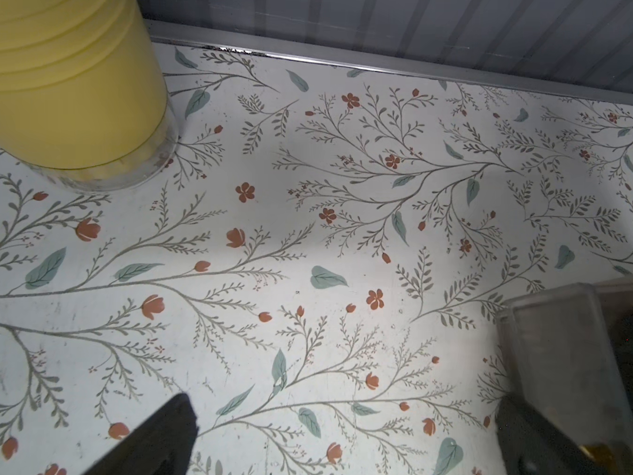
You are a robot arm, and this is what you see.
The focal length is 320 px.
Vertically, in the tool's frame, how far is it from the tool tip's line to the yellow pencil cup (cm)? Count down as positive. -9.1
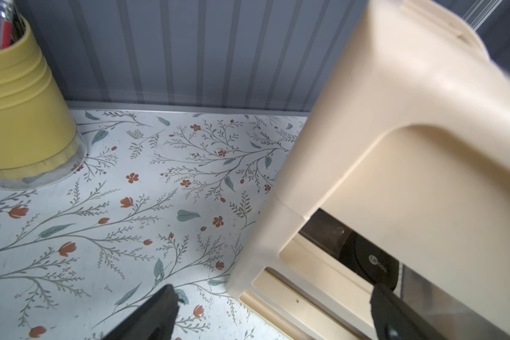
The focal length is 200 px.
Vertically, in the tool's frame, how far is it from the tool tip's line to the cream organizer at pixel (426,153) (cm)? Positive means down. -6.4
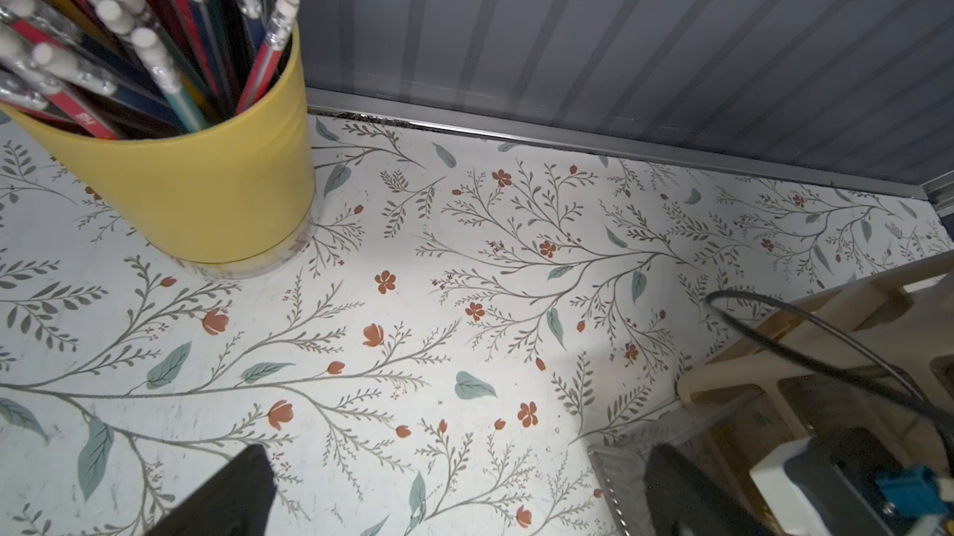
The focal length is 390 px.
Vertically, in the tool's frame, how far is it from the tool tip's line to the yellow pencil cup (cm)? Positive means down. -2.9
